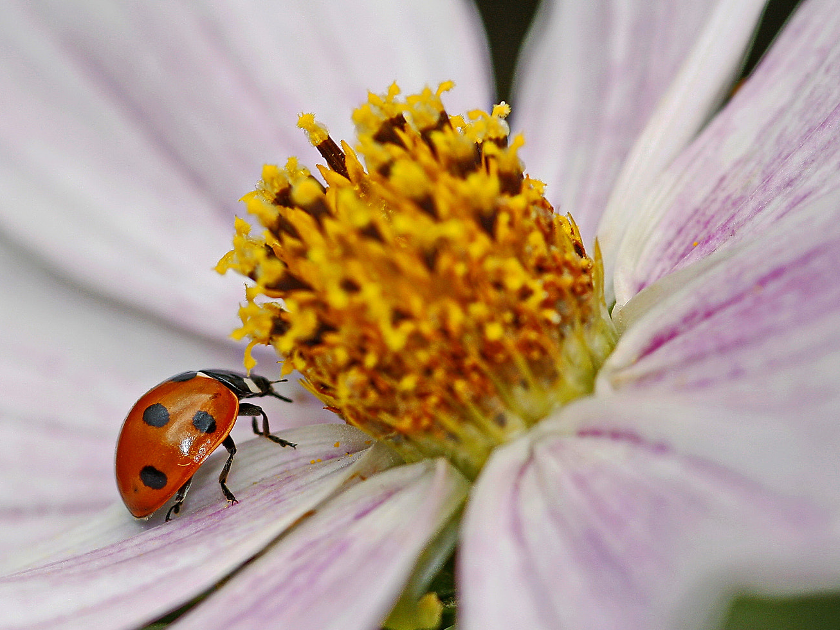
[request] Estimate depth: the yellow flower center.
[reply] Approximately 0.055 m.
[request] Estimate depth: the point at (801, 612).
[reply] Approximately 0.067 m.
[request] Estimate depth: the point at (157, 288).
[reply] Approximately 0.069 m.
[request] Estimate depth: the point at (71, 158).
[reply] Approximately 0.072 m.
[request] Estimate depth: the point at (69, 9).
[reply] Approximately 0.072 m.
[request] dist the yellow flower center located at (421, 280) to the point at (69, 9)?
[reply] Close to 0.026 m.
